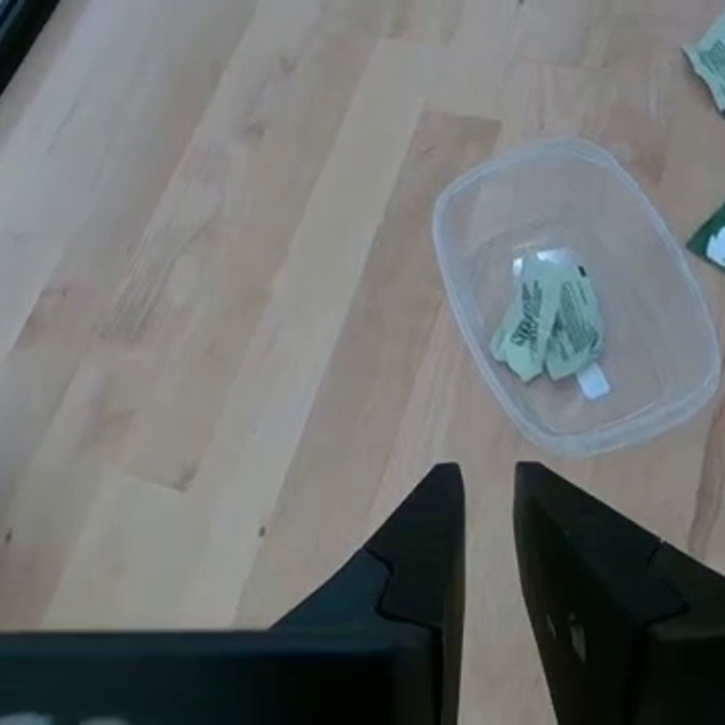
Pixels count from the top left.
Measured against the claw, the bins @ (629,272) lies right.
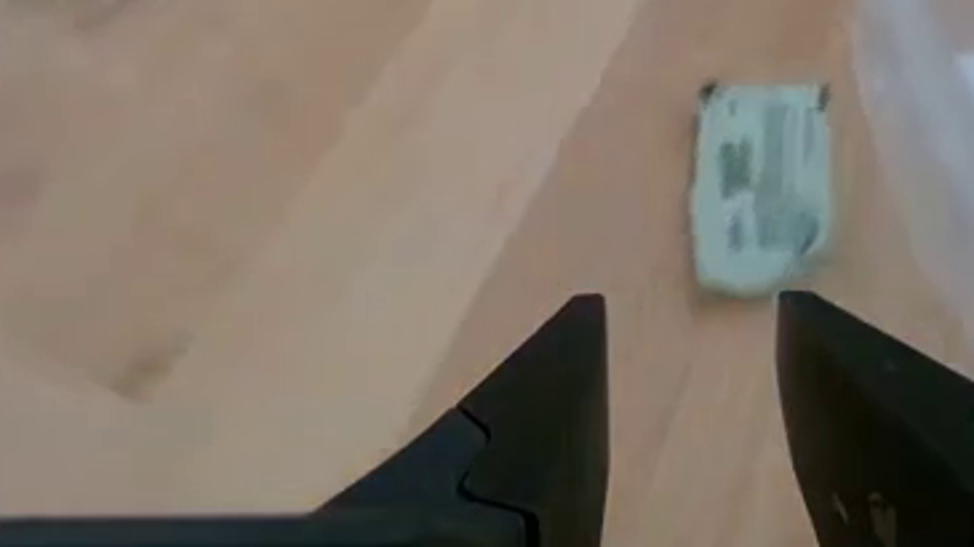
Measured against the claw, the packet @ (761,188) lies right.
